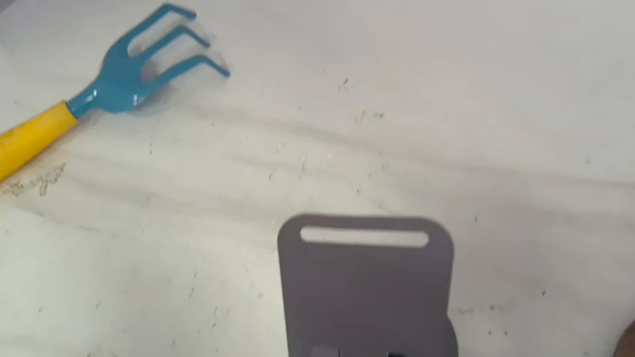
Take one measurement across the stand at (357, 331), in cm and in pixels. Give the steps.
Actual span ~ 6.2 cm
Edge pixels: (285, 335), (453, 328)
Span in pixels = sqrt((453 - 285)**2 + (335 - 328)**2) = 168 px
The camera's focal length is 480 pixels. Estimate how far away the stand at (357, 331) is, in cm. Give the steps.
Depth = focal length * actual span / span in pixels = 480 * 6.2 / 168 = 17.7 cm
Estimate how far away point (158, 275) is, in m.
0.29
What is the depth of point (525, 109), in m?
0.28
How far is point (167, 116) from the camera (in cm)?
33.5
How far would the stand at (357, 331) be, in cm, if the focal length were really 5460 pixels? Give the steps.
Depth = focal length * actual span / span in pixels = 5460 * 6.2 / 168 = 201.5 cm
